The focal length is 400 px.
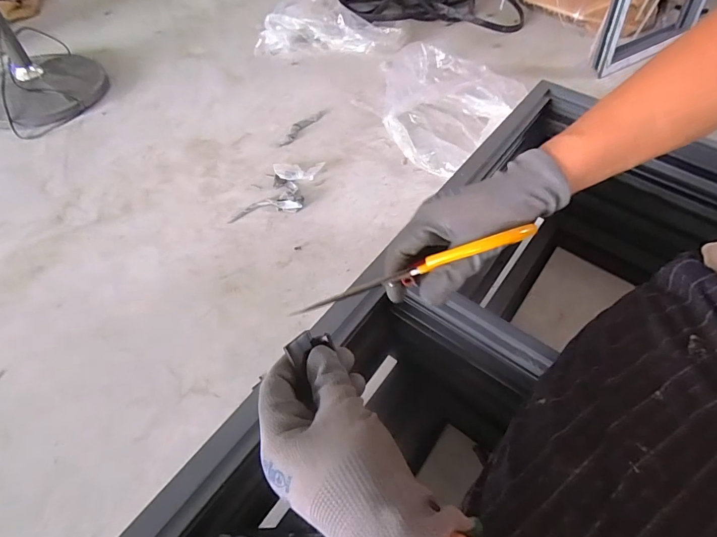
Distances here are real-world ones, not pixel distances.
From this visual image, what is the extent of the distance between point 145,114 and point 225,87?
30.7 cm

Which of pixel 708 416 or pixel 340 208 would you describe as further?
pixel 340 208

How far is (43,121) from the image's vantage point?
1.32 meters

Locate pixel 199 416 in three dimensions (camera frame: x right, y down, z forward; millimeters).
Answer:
(-311, 291, 782)

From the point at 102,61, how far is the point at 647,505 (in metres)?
2.05

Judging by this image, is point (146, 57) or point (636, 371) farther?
point (146, 57)

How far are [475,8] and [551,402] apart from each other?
2292 millimetres

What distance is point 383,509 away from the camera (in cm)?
18.1

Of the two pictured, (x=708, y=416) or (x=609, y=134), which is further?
(x=609, y=134)

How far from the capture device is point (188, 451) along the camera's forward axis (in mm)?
743

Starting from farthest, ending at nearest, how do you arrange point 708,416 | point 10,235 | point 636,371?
point 10,235 → point 636,371 → point 708,416

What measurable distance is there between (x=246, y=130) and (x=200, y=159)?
0.20m

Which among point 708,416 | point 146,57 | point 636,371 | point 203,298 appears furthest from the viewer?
point 146,57

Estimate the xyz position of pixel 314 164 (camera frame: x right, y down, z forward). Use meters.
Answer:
(-0.137, -0.324, 1.242)

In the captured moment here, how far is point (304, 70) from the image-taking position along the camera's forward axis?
5.318 feet

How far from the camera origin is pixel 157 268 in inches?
38.54

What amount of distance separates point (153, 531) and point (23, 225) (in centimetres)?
108.6

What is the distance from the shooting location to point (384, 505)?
0.599ft

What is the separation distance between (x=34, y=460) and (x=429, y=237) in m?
0.85

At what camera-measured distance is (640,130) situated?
0.972 feet

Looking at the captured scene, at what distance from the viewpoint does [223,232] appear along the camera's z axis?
1.06 meters

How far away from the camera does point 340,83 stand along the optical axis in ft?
5.13

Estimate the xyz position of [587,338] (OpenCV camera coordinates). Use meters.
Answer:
(0.192, 0.059, 0.335)
